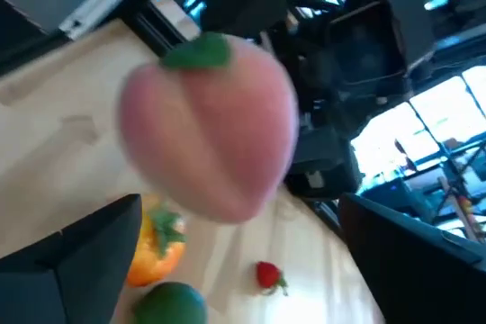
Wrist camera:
Robot self-check: advance 0.19 m in gripper direction; still short of the green fruit at (172, 305)? Answer yes or no.
no
Tell me the sideways distance I'd have to cover to line up with the green fruit at (172, 305). Report lengths in m.
0.048 left
In the camera on the hand, the green fruit at (172, 305) is how much up or down from the gripper center line in m?
0.133 down
